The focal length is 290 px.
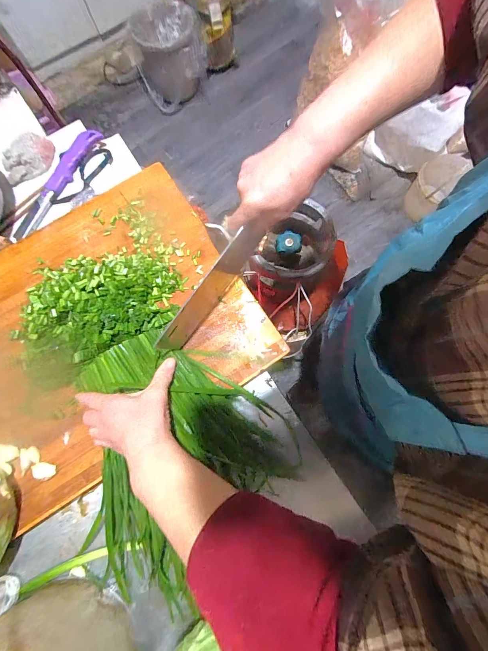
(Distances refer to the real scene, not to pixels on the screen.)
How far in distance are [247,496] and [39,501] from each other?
1.054 ft

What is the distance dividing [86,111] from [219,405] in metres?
1.612

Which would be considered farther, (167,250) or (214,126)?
(214,126)

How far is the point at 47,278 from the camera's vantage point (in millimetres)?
444

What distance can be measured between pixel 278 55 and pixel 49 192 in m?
1.561

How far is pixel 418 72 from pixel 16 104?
89.2 centimetres

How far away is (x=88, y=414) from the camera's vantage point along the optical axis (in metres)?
0.366

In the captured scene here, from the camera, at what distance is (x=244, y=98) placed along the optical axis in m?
1.439

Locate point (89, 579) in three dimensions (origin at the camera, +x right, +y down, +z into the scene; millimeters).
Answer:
(-202, 334, 398)

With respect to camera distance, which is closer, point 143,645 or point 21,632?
point 21,632

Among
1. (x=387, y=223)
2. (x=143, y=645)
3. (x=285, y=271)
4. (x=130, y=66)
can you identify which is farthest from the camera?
(x=130, y=66)

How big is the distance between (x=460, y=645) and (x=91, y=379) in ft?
1.239

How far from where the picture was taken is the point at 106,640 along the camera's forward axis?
345 millimetres

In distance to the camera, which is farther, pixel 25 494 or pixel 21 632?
pixel 25 494

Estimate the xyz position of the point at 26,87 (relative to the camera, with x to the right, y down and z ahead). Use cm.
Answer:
(-80.5, -88.2, 107.6)

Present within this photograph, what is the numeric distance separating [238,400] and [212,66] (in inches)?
64.35

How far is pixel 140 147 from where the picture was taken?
1342mm

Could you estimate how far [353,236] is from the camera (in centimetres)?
130.4

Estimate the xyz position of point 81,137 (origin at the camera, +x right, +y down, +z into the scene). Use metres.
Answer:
(-0.354, -0.412, 0.637)

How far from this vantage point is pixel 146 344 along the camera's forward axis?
379 millimetres

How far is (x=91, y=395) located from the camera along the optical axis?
369mm

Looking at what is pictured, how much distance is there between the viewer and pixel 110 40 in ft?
4.544

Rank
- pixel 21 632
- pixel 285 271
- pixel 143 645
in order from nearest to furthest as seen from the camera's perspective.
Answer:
pixel 21 632 < pixel 143 645 < pixel 285 271
